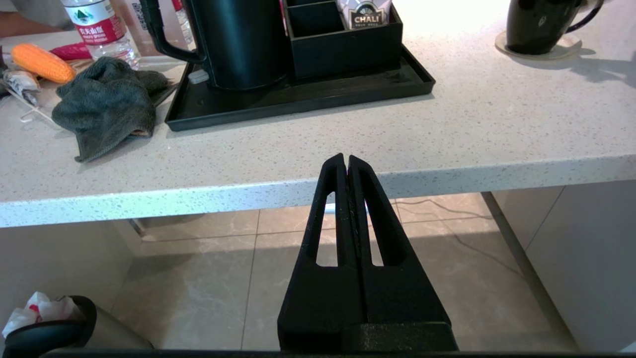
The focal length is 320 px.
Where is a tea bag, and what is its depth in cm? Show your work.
Pixel: (374, 16)
Opposite edges: (343, 14), (388, 14)
Size in the image = 388 − 343 = 45 px
Physical size ≈ 6.8 cm
Depth = focal length × physical size ÷ size in the image = 320 × 6.8 ÷ 45 = 48.4 cm
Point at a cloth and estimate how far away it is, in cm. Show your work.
Pixel: (111, 97)
Opposite edges: (68, 129), (163, 75)
Size in the image = √((163 − 68)² + (129 − 75)²) = 109 px
Physical size ≈ 14.9 cm
Depth = focal length × physical size ÷ size in the image = 320 × 14.9 ÷ 109 = 43.7 cm
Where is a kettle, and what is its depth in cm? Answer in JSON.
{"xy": [241, 53], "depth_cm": 44.4}
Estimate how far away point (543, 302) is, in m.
1.049
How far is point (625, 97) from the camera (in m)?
0.385
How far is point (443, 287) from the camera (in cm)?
111.8
